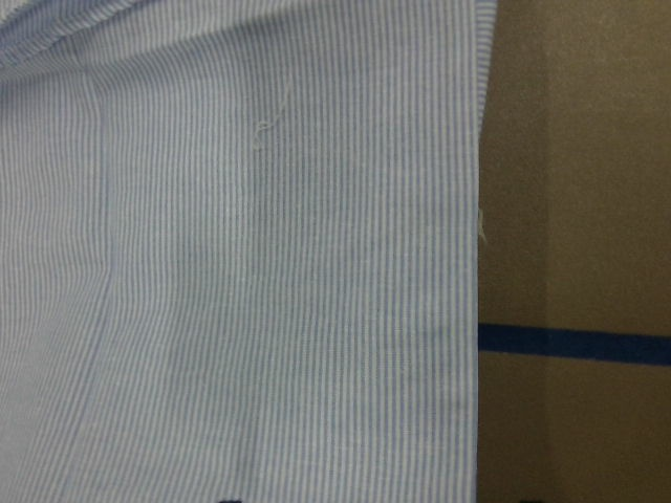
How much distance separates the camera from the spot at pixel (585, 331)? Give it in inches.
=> 6.6
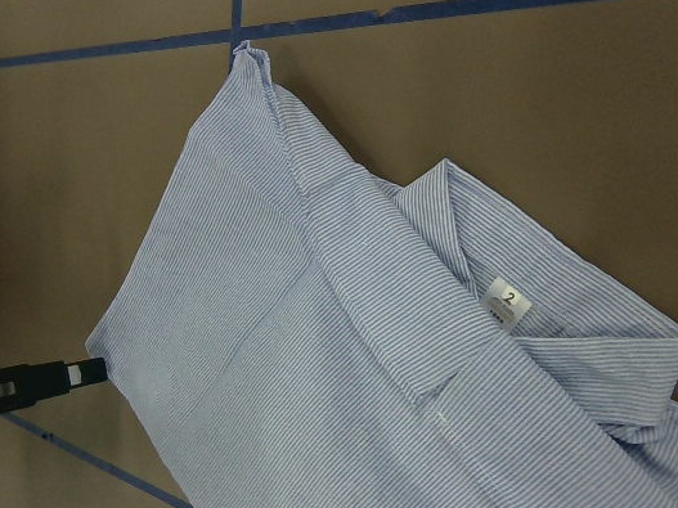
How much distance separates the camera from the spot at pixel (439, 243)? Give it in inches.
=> 13.9
